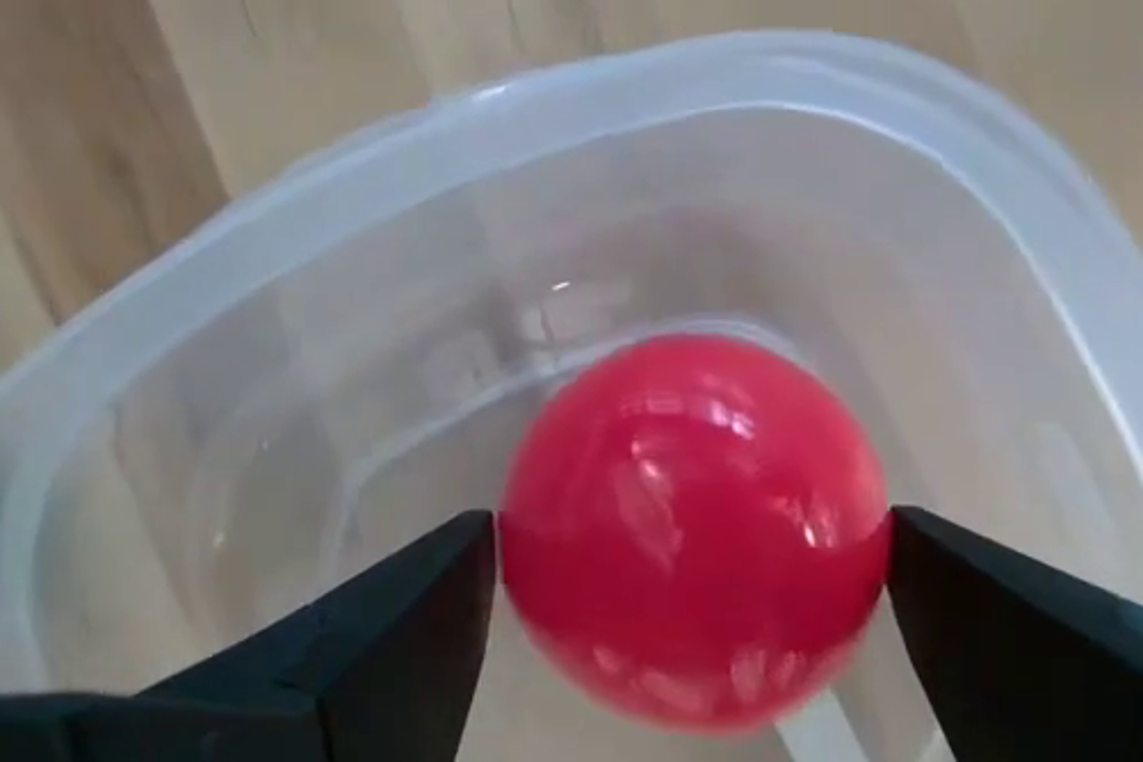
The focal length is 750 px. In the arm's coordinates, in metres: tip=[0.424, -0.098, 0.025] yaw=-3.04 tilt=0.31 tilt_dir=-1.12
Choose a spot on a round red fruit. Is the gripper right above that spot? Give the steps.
Round red fruit: pixel (696, 537)
Going straight down, the gripper lands at: (696, 542)
Gap right in the image ≈ 0.001 m
Gap up in the image ≈ 0.005 m
Image right, in the arm's axes = (cos(yaw), sin(yaw)) = (cos(-3.04), sin(-3.04)) = (-0.995, -0.101)
Image up, in the arm's axes = (-sin(yaw), cos(yaw)) = (0.101, -0.995)
Move = gap right * image right + gap up * image up = 0.001 * (-0.995, -0.101) + 0.005 * (0.101, -0.995) = (0.000, -0.005) m
Goal = tip + move = (0.424, -0.098) + (0.000, -0.005) = (0.424, -0.103) m
Distance to move = sqrt(0.000^2 + (-0.005)^2) = 0.005 m
Lined up (within 0.02 m)? 0.005 < 0.02, so yes
